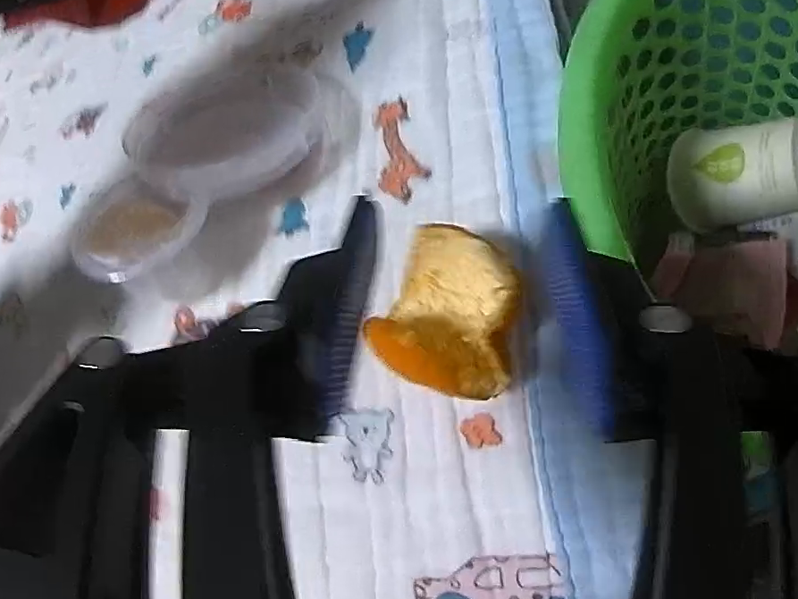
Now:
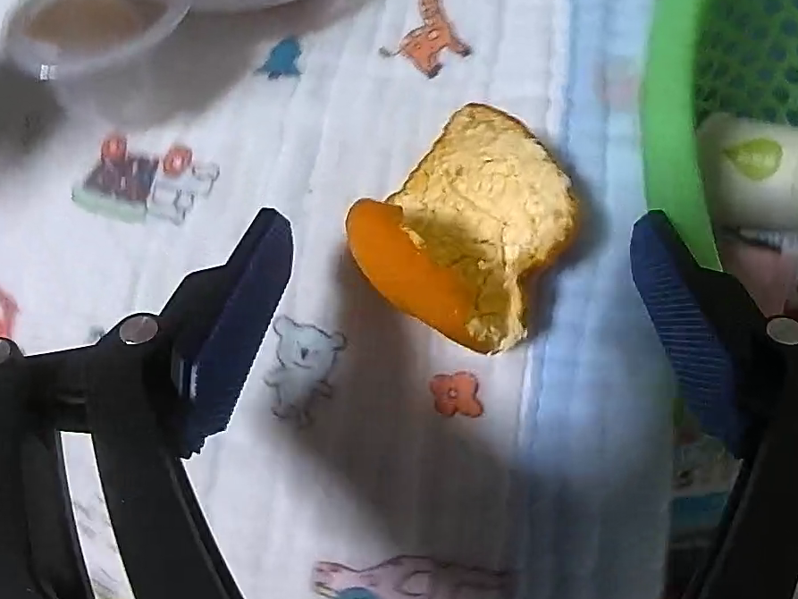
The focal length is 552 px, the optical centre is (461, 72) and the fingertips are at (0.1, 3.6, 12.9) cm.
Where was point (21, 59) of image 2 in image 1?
[87, 268]
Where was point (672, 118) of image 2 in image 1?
[587, 180]
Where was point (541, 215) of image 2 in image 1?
[498, 289]
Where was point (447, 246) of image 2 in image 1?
[438, 331]
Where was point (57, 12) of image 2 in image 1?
[109, 228]
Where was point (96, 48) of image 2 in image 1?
[148, 249]
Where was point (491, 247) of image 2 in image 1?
[475, 320]
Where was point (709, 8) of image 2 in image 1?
[609, 72]
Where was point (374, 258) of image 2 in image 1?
[391, 356]
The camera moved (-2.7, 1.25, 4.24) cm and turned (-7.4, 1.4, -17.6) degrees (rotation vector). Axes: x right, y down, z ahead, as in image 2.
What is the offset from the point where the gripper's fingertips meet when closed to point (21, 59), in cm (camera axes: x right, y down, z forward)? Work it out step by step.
Same point in image 1: (87, 268)
Lens distortion: too large to triangulate
Depth by eye ≈ 12.6 cm
Right of the camera ≈ -13.2 cm
Down from the camera ≈ -0.4 cm
From the fingertips = (right, down, depth) - fingertips = (-13.2, -0.4, 12.6) - (0.1, 3.6, 12.9) = (-13.3, -4.0, -0.3) cm
Between the fingers? no
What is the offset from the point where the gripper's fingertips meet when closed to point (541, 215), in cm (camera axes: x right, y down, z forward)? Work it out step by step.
Same point in image 1: (498, 289)
Lens distortion: small
With the camera's turn undone = (498, 289) rotated by (7.4, -1.4, 17.6) degrees = (429, 210)
Parallax in x = 429 - 541 = -112 px
Pixels from centre = 429 - 461 = -32 px
Depth = (focal length * move right - pixels from centre * move ahead) / parallax = (552 * (-2.7) - (-32) * 4.24) / (-112) = (-1490.4 - (-135.68)) / (-112) = -1354.72 / (-112) = 12.1 cm
Right of the camera = (x - centre x) * depth / focal length = (541 - 461) * 12.1 / 552 = 1.8 cm
Down from the camera = (y - centre y) * depth / focal length = (215 - 72) * 12.1 / 552 = 3.1 cm
From the fingertips = (right, down, depth) - fingertips = (1.8, 3.1, 12.1) - (0.1, 3.6, 12.9) = (1.7, -0.5, -0.8) cm
Between the fingers? yes
